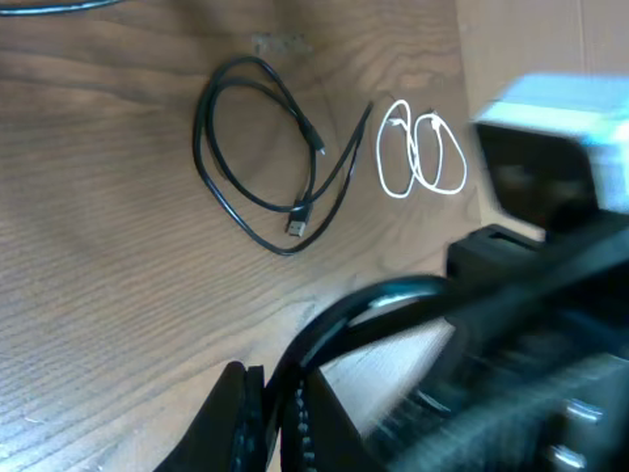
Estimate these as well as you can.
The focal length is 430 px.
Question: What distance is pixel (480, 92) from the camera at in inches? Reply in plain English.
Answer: It's roughly 30.5 inches from the lens.

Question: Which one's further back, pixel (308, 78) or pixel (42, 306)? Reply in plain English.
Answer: Pixel (308, 78).

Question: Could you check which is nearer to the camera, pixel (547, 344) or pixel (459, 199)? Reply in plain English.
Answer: Pixel (547, 344) is nearer.

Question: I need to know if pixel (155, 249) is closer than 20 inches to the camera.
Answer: yes

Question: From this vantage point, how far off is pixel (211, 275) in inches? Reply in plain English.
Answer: About 11.5 inches.

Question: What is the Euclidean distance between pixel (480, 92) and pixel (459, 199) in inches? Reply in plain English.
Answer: Around 8.0 inches.

